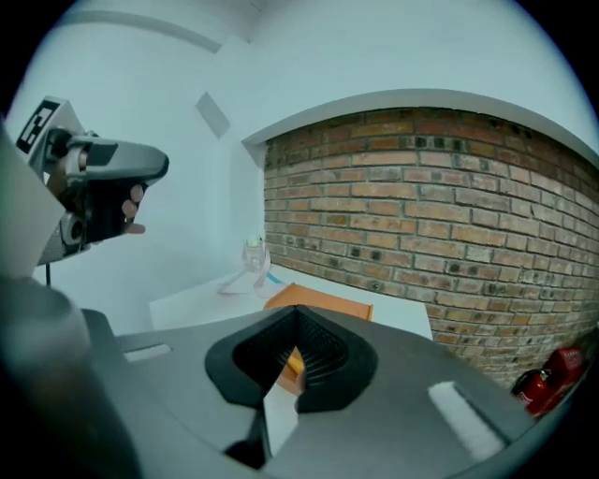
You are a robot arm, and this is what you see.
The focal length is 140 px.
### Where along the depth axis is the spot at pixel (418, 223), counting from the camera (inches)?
Estimated at 15.0 inches.

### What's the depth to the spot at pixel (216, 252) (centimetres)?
It's 58.3 centimetres away.

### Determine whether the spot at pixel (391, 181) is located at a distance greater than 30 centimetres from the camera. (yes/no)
Yes.

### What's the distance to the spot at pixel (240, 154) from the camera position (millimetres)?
It's 614 millimetres away.

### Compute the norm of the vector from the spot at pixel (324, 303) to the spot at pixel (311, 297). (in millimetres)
The distance is about 40 millimetres.

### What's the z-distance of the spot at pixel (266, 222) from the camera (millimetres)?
Somewhere near 778 millimetres.

